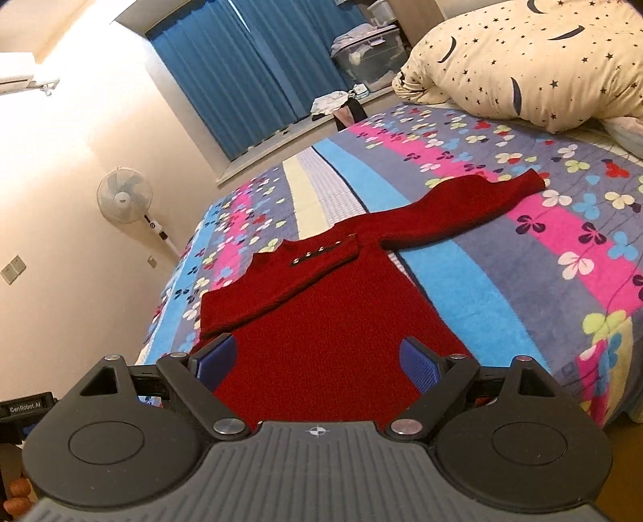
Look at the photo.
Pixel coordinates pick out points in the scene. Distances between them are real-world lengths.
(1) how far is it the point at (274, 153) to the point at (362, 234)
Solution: 1.831 m
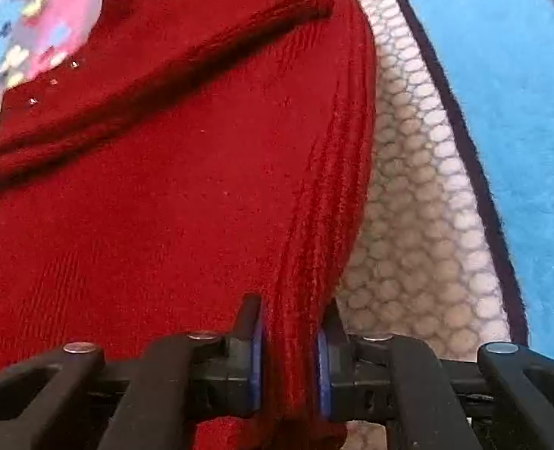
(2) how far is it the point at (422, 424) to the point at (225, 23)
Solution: 0.489 m
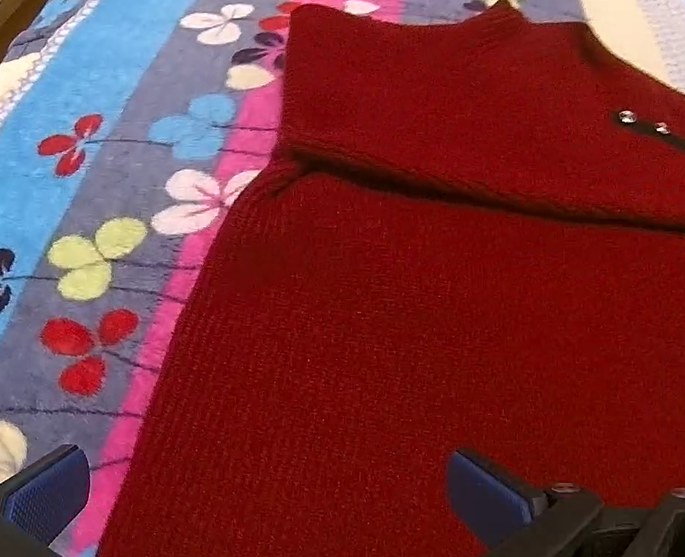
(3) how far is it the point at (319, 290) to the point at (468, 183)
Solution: 0.128 m
